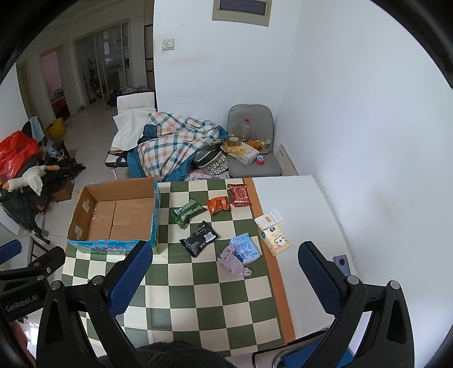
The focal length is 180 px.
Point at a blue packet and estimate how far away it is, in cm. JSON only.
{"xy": [247, 250], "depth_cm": 53.4}
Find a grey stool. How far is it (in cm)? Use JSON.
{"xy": [260, 115], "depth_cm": 128.6}
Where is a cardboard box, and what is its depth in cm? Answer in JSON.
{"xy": [117, 214], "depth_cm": 59.5}
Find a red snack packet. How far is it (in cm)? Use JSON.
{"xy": [239, 194], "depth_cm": 68.2}
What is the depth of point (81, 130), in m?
2.319
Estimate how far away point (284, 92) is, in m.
1.141
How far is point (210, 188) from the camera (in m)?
0.731
